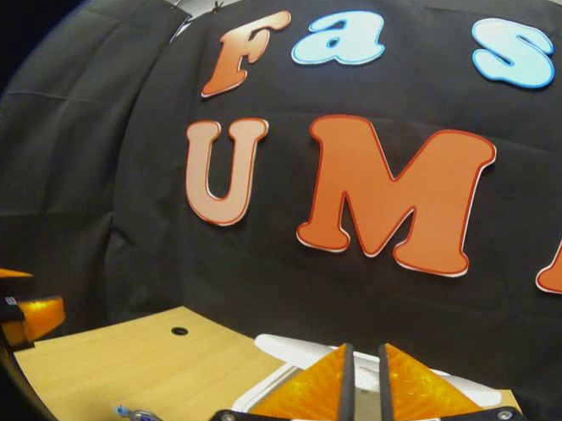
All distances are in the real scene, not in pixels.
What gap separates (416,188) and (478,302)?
28.2 cm

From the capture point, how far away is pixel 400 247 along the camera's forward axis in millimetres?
452

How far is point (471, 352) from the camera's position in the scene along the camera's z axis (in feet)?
1.287

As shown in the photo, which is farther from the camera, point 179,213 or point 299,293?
point 179,213

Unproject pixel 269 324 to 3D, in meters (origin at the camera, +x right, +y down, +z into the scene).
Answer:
(-0.047, 0.342, 0.674)

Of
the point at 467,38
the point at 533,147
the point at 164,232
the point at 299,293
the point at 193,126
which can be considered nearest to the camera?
the point at 533,147

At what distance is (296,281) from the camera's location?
0.597 meters

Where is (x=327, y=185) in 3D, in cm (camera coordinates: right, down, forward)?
(9.0, -5.6, 51.9)

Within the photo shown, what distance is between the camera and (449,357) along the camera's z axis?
0.420 metres

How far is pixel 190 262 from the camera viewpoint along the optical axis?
2.673ft

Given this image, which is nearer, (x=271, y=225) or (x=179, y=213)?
(x=271, y=225)

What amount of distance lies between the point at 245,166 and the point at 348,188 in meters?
0.261

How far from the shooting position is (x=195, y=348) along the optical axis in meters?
0.641

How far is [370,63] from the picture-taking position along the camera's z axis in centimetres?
45.3

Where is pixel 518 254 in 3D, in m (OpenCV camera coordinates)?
(0.414, 0.083, 0.335)

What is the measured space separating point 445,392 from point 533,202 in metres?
0.457

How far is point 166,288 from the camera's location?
86.4 cm

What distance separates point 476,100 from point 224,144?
57.6 centimetres

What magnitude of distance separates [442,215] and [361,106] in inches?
11.06

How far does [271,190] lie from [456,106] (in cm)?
42.5

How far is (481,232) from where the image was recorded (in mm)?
372

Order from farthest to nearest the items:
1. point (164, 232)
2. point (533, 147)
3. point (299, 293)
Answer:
1. point (164, 232)
2. point (299, 293)
3. point (533, 147)

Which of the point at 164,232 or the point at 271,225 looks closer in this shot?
the point at 271,225
